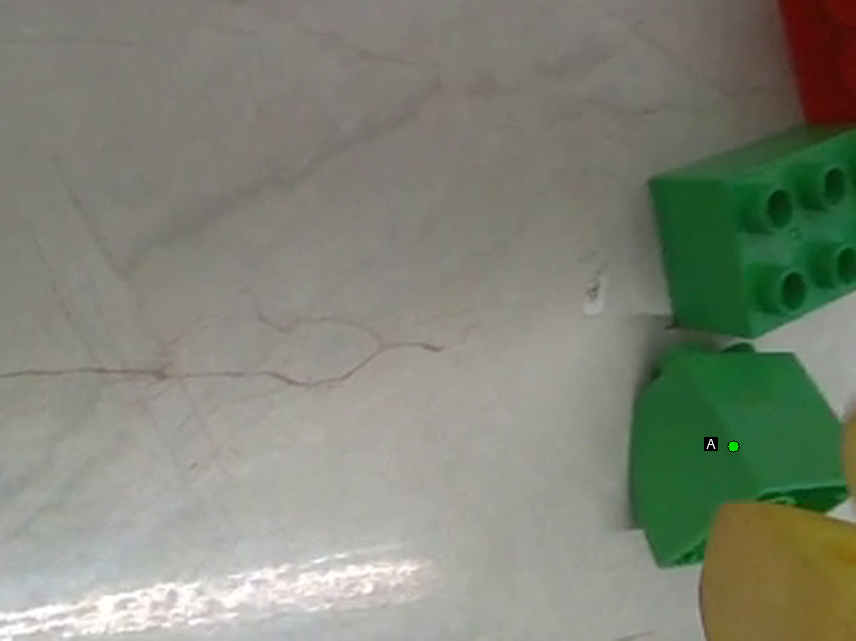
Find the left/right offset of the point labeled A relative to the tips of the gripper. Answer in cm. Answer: 8 cm to the right
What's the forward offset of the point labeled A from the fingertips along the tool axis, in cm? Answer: about 7 cm
